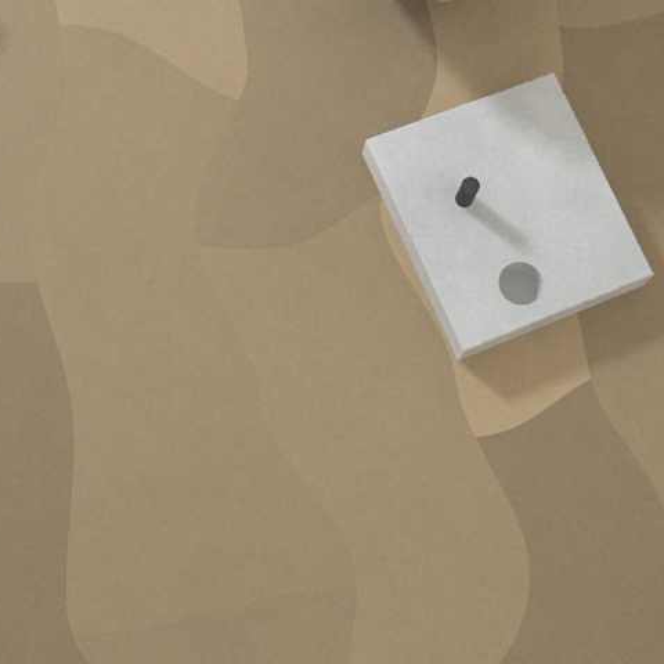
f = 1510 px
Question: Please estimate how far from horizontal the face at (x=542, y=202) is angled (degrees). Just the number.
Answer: 0

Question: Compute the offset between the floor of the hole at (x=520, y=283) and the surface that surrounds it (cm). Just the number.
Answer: 0.8

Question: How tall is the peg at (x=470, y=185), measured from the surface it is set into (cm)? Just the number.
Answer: 1.2

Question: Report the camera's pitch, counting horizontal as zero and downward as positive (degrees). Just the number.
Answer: 73

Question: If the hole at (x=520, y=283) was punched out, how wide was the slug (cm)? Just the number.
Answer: 1.4

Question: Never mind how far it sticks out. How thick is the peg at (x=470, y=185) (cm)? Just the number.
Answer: 0.6

